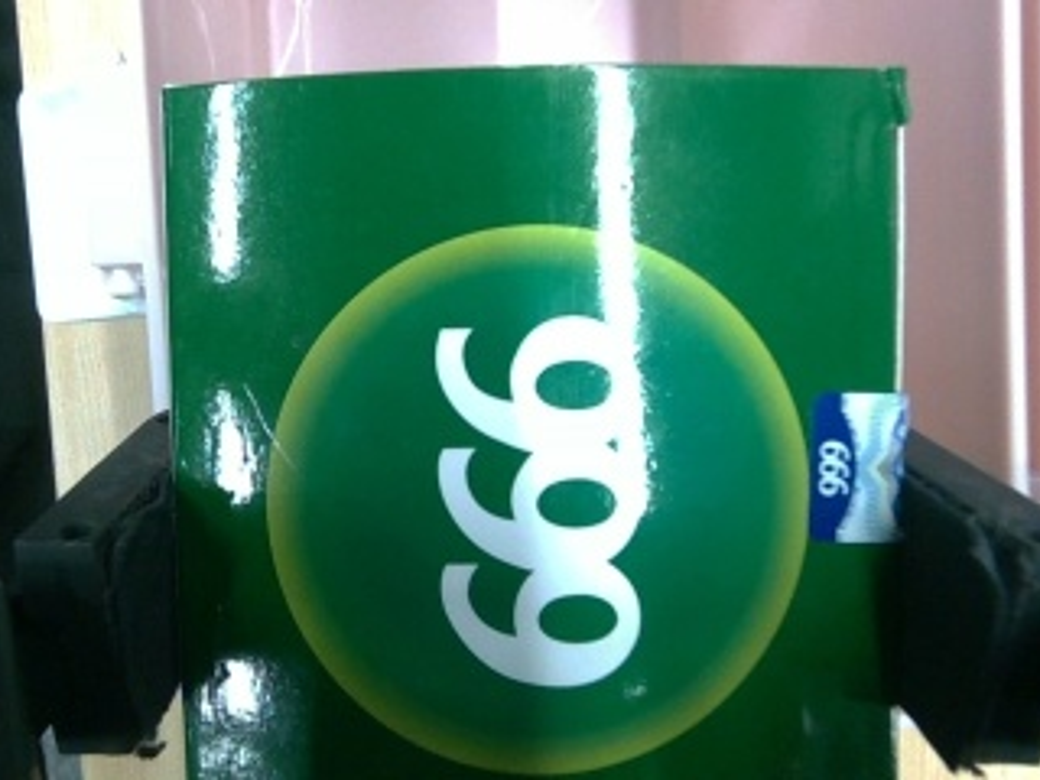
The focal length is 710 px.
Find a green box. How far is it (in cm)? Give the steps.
Location: (534, 274)
Edge pixels: (177, 422), (901, 422)
Apparent size = 901 - 177 = 724 px
Actual size: about 7.4 cm
Depth = focal length * actual size / apparent size = 710 * 7.4 / 724 = 7.3 cm
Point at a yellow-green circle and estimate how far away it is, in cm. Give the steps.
Location: (635, 271)
Edge pixels: (268, 498), (804, 498)
Apparent size = 804 - 268 = 536 px
Actual size: about 5.5 cm
Depth = focal length * actual size / apparent size = 710 * 5.5 / 536 = 7.3 cm
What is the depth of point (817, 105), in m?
0.068
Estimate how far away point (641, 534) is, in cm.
7.1
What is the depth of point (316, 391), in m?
0.070
